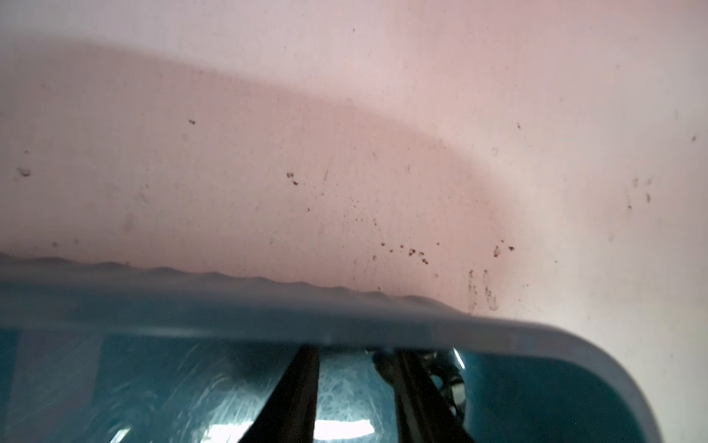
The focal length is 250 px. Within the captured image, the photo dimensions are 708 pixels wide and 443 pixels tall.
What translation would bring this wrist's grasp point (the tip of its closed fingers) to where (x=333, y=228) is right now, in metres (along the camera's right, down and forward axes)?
(-0.009, -0.046, 0.012)

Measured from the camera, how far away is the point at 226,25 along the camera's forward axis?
0.10 metres

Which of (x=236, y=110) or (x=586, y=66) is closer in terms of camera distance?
(x=236, y=110)

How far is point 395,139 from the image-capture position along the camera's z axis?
0.12 metres

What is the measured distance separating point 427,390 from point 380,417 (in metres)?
0.06

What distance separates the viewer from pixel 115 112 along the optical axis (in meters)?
0.09

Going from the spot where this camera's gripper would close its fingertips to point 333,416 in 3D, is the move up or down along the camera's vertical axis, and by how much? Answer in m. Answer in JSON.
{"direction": "down", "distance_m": 0.032}

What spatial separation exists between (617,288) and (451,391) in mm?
123

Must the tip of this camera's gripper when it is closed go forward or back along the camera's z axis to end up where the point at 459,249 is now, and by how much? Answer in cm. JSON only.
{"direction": "forward", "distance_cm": 2.7}

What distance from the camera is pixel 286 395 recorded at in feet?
0.22

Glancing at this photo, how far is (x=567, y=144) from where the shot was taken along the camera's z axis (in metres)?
0.14

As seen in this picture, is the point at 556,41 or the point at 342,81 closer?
the point at 342,81

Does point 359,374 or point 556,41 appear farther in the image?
point 556,41

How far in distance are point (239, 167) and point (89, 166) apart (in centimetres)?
5.0

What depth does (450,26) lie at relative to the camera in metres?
0.12

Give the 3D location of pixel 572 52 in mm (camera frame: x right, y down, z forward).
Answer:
(124, -89, 141)

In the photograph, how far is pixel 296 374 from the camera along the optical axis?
76mm

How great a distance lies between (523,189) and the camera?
0.13m

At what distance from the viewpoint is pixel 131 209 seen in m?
0.09

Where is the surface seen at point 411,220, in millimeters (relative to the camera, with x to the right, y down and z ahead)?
(26, 1, 116)

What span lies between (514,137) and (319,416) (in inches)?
6.26

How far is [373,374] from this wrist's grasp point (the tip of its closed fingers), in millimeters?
25

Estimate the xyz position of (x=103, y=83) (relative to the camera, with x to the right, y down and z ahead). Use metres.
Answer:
(-0.091, -0.046, 0.090)

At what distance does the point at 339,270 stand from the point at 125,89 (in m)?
0.10
